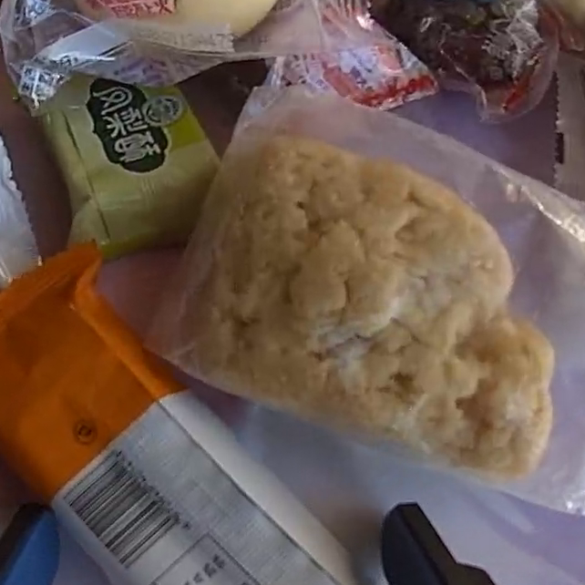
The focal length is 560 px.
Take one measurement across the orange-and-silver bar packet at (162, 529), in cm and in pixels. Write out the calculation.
Actual span ≈ 3.8 cm
Edge pixels: (108, 577), (249, 455)
Span in pixels = √((249 - 108)² + (577 - 455)²) = 186 px
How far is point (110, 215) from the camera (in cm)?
12.6
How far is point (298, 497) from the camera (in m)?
0.12
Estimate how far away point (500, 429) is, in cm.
9.7
